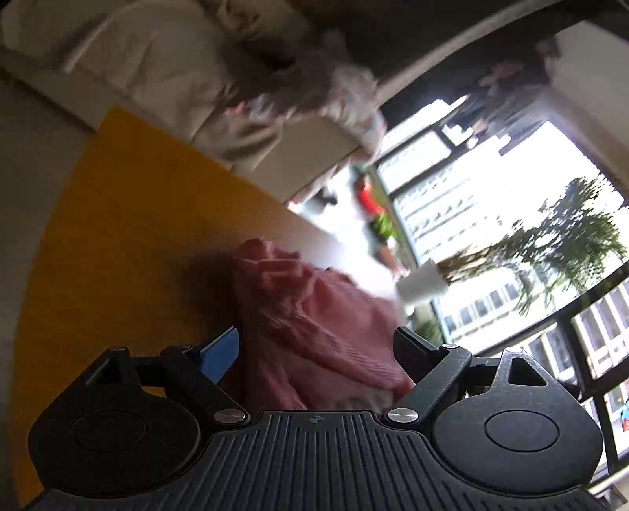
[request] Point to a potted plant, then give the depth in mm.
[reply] x=425, y=281, 1972 mm
